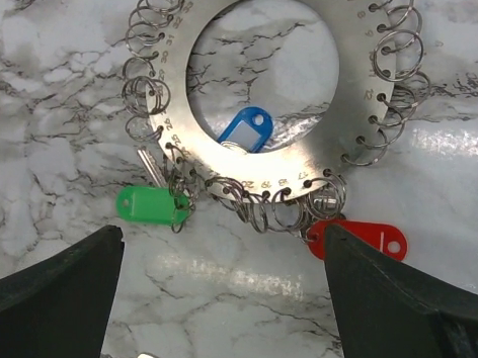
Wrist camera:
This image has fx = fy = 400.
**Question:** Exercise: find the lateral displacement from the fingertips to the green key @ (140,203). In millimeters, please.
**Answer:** 52 millimeters left.

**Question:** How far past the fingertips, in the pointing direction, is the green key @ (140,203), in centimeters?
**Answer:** 6.5 centimeters.

